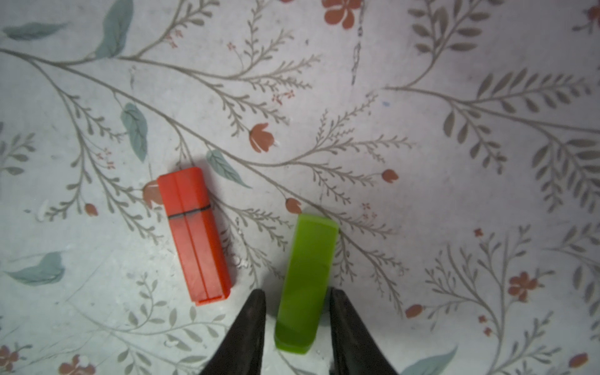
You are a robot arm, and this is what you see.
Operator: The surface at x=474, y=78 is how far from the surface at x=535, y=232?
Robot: 7.2 centimetres.
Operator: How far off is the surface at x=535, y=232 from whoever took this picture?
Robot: 9.6 centimetres.
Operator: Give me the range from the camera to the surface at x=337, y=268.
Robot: 9.8 centimetres.
